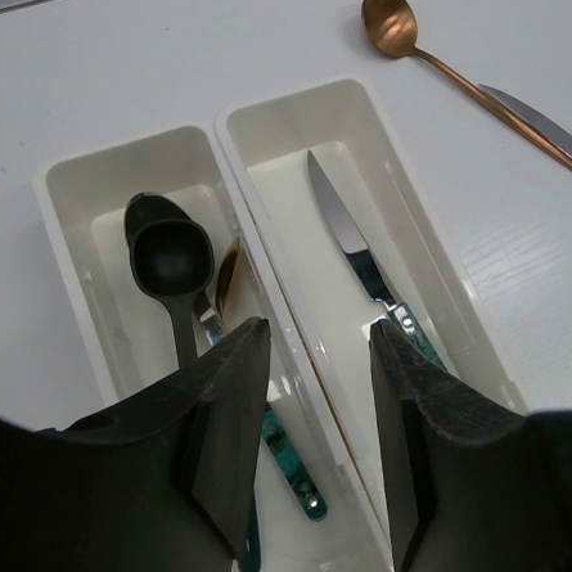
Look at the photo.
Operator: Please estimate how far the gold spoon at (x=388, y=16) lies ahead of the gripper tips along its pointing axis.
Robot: 29.3 centimetres
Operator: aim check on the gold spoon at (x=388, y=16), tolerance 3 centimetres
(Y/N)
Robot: N
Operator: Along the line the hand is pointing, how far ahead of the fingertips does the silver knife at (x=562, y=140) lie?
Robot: 23.3 centimetres
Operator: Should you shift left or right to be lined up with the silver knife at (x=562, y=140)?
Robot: right
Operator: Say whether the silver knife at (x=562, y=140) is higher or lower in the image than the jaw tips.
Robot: higher
